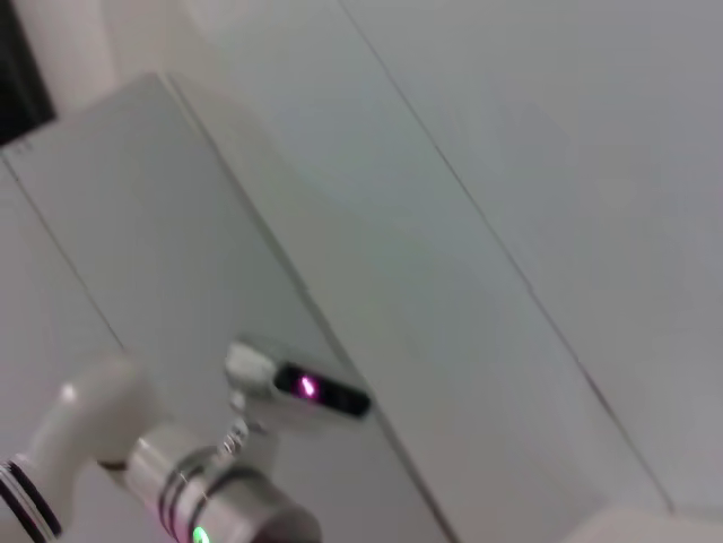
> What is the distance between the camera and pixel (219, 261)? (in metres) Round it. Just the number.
1.52
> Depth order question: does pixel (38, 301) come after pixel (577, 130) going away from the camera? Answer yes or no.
yes
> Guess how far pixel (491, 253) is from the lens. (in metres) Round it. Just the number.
0.73
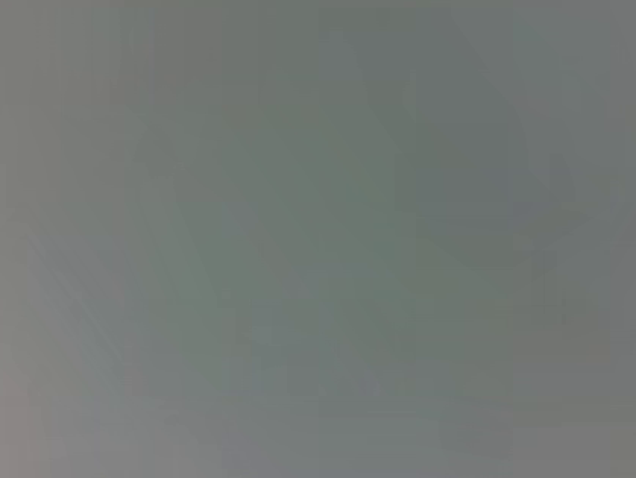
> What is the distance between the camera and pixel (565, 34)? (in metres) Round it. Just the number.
0.37
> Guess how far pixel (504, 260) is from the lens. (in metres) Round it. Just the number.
0.41
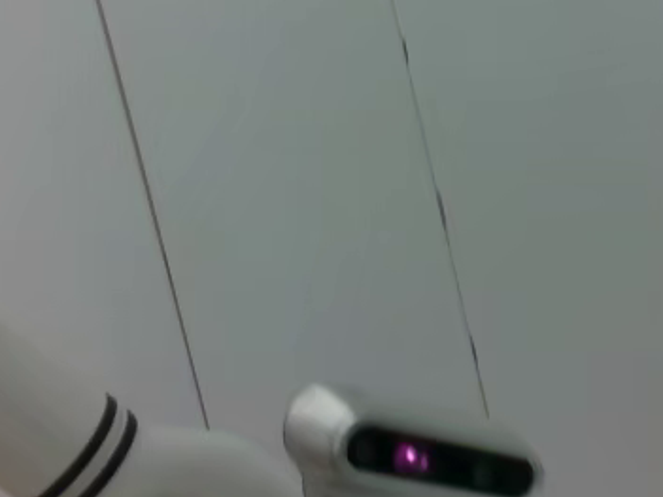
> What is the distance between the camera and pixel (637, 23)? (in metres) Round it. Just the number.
1.43
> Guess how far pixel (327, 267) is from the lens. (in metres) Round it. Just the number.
1.53
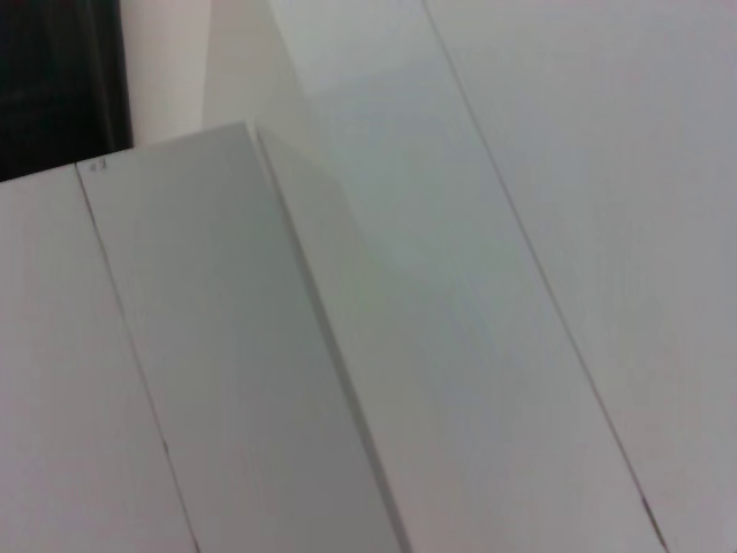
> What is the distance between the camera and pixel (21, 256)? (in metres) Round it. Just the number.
1.46
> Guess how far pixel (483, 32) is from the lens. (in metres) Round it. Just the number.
0.65
